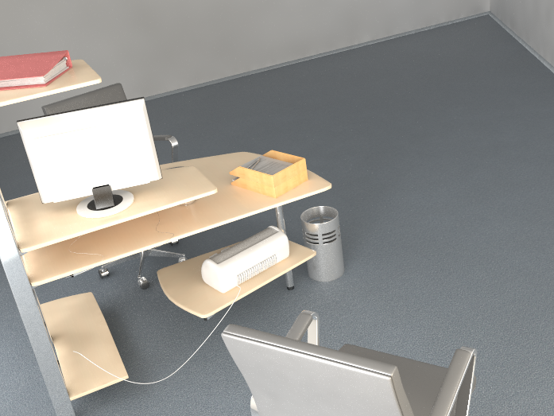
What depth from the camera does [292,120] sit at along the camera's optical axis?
20.8ft

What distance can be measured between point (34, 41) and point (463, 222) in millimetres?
4642

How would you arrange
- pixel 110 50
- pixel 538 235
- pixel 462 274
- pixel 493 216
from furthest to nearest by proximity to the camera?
pixel 110 50, pixel 493 216, pixel 538 235, pixel 462 274

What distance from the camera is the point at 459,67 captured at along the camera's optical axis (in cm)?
711

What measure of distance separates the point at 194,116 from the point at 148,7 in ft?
4.30

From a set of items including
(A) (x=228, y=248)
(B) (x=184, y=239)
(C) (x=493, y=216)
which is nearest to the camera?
(A) (x=228, y=248)

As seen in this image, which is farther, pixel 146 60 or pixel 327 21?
pixel 327 21

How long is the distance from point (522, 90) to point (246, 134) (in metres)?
2.51

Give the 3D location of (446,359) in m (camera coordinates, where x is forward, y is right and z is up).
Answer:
(3.21, 0.78, -0.69)

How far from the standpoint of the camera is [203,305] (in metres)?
3.38

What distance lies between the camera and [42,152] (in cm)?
293

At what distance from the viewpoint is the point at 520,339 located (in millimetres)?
3260

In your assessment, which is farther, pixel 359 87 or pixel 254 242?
pixel 359 87

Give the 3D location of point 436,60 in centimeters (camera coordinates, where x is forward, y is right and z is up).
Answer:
(741, 170, 156)

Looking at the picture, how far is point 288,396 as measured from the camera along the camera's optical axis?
195 centimetres

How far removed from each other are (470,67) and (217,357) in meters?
4.76

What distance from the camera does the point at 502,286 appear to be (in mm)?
3647

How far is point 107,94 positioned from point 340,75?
12.1 ft

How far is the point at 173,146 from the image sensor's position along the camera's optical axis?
4.04 metres

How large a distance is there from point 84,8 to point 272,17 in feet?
6.60

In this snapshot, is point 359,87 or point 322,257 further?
point 359,87

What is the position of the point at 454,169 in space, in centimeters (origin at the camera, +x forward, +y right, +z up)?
(498, 126, 27)

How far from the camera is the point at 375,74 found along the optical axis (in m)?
7.26
